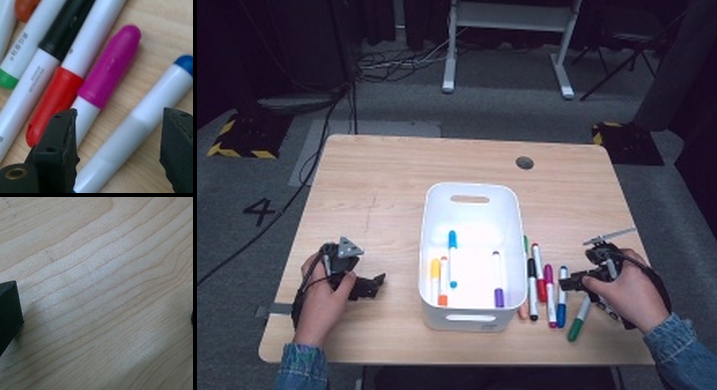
How far is it from the markers at column 108, row 70 over to pixel column 178, row 105? Use a full sentence.

In the real scene, the markers at column 108, row 70 and pixel column 178, row 105 are separated by 4.2 cm, point to point.

What depth would a depth sensor at the camera report for pixel column 33, row 55? Use a full sentence.

The estimated depth of pixel column 33, row 55 from the camera is 14.8 cm.

I want to know how far the markers at column 108, row 70 is from the camera. Use a full sentence.

Along the camera's viewing axis, the markers at column 108, row 70 is 13.2 cm out.

What's the depth of pixel column 178, row 105 in this frame? Use a full sentence.

Pixel column 178, row 105 appears at a camera distance of 13.5 cm.

